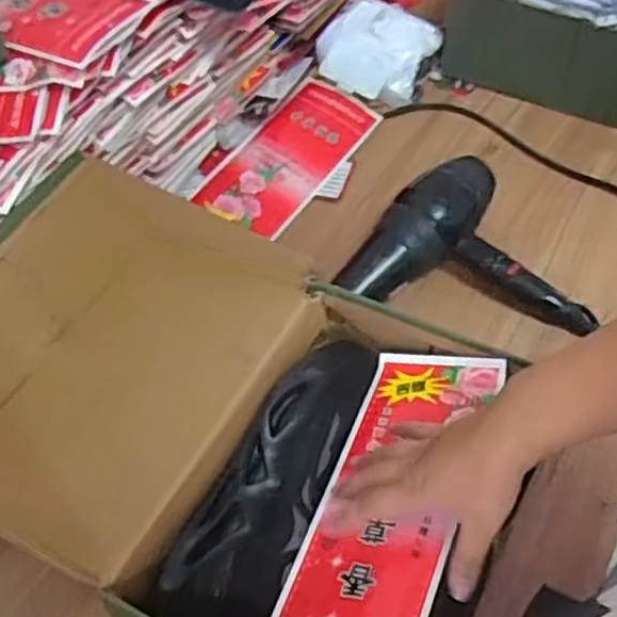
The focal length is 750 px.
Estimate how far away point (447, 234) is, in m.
0.751
